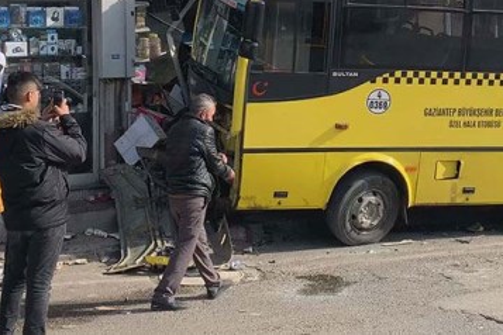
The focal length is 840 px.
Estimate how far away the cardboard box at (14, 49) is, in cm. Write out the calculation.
Edge pixels: (4, 49), (28, 49)
Actual size ≈ 28.0 cm
Size in the image = 28 - 4 = 24 px
Depth = focal length * actual size / size in the image = 840 * 28.0 / 24 = 980.0 cm
